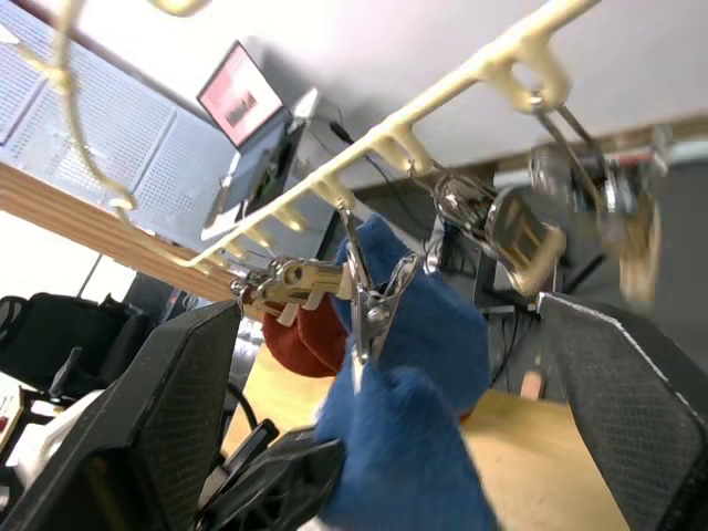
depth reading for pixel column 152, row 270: 492 millimetres.
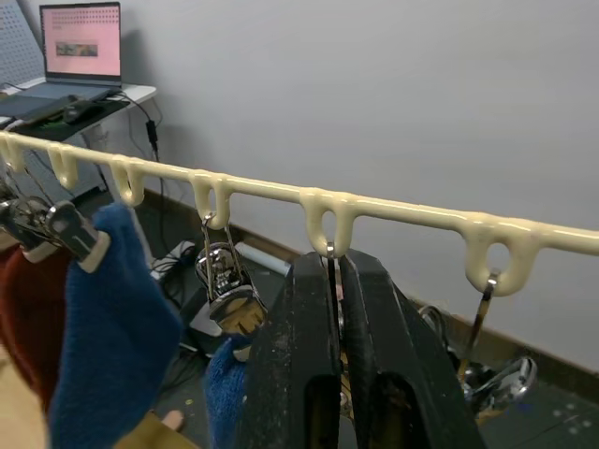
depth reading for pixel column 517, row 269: 90 millimetres.
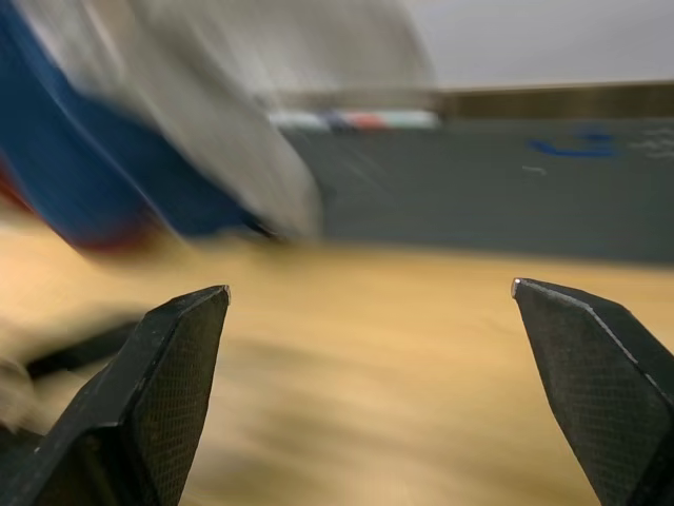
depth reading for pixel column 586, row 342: 73 millimetres.
